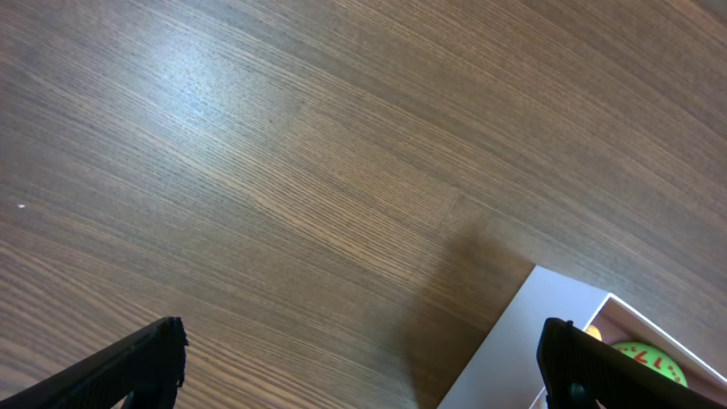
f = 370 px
In the wrist image, what vertical offset does the green ball at (652, 357) have from the end effector's pointing axis? -> 7.7 in down.
How far to the left or right of where the gripper is pointing is the green ball at (652, 357)? -> 10.2 in right.
Quick check: fingertips to the green ball at (652, 357), along the approach axis, how far? -> 6.5 in.
